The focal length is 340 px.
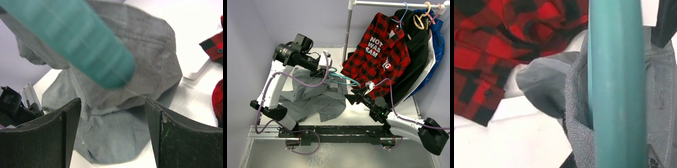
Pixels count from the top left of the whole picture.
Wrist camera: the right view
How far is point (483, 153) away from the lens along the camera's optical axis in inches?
21.75

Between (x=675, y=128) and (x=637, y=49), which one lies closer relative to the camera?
(x=637, y=49)

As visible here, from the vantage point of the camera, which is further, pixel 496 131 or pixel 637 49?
pixel 496 131

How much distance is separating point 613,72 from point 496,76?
475 mm

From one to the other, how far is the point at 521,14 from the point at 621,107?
1.507 ft

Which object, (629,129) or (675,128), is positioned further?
(675,128)

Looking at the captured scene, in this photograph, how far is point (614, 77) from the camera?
0.079 meters

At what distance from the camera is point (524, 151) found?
53.1 cm

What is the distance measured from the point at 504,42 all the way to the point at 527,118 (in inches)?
4.72

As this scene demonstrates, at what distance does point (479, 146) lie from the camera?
55.6 centimetres

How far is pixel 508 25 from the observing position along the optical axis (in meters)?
0.529

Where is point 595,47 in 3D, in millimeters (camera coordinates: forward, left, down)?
(83, -7, -9)

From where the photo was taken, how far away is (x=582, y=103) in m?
0.114

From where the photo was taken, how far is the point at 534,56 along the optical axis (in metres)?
0.539

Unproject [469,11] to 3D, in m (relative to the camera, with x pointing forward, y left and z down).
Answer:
(0.567, 0.146, -0.111)

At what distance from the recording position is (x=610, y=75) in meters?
0.079

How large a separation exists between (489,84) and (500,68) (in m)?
0.028
